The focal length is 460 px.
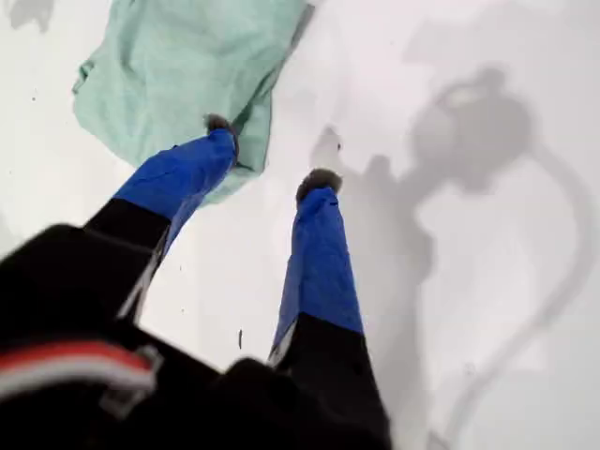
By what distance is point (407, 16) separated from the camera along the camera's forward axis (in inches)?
10.14

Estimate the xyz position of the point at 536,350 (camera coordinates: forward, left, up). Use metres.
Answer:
(0.254, -0.131, -0.069)

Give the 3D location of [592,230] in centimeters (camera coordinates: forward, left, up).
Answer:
(23.0, -14.6, -0.2)

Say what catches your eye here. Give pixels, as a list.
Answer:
- shirt (179, 65)

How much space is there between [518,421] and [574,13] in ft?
0.713

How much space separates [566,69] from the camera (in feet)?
0.733

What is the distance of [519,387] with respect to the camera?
26.2 cm

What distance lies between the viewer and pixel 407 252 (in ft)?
0.930

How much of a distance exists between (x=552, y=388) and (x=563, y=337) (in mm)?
31

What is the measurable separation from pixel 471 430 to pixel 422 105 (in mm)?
196

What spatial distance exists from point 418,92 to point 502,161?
0.060 metres

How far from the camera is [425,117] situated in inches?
10.37

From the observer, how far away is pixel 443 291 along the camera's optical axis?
276mm

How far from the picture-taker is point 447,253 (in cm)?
27.1

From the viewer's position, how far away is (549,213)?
0.239 metres
